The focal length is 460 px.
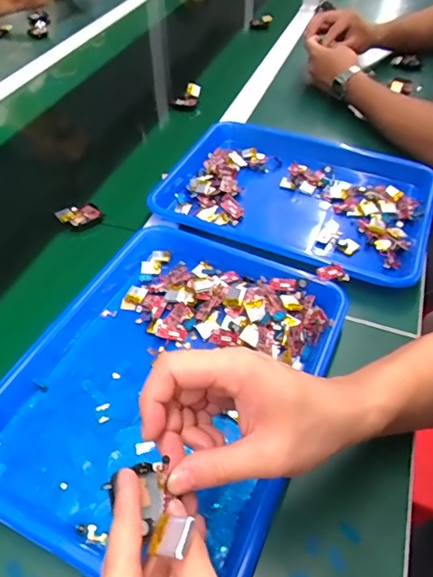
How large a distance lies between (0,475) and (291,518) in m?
0.232

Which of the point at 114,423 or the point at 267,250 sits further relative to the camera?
the point at 267,250

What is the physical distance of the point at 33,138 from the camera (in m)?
1.392

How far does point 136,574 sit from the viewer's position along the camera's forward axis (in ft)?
0.695

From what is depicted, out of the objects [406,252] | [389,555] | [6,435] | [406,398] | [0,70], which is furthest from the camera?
[0,70]

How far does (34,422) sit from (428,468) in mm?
533

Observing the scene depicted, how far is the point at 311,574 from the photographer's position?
0.328 meters

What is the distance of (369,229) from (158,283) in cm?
26.4

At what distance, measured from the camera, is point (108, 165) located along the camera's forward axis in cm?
149.3

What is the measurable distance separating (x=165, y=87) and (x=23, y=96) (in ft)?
1.347

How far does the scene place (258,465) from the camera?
9.90 inches

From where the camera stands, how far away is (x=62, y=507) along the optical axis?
0.346 meters

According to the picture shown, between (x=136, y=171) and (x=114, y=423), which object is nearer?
(x=114, y=423)

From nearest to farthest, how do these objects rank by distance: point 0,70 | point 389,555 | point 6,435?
point 389,555 → point 6,435 → point 0,70

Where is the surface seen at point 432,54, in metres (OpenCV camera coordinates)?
(0.422, -0.458, 0.908)

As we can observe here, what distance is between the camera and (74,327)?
46.8 centimetres

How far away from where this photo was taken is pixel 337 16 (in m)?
0.811

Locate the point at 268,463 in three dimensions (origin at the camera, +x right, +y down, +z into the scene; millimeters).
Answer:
(28, 96, 251)

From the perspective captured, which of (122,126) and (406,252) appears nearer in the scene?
(406,252)

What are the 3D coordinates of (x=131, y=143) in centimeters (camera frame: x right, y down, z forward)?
(-27.8, -47.3, 149.3)

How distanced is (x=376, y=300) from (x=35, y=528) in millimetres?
392

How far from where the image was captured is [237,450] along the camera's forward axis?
0.839 ft

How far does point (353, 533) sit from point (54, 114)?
4.399 feet
